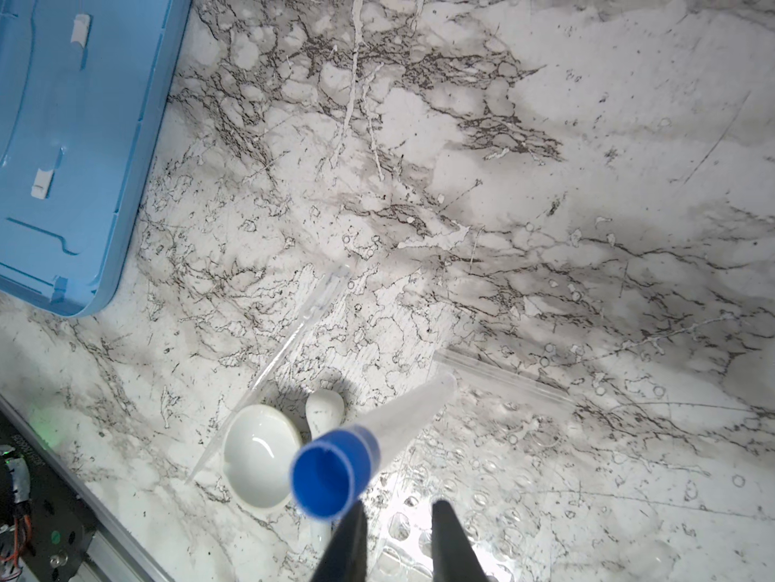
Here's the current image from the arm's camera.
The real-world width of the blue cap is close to 16 millimeters.
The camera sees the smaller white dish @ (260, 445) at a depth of 252 millimeters.
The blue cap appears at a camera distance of 82 millimeters.
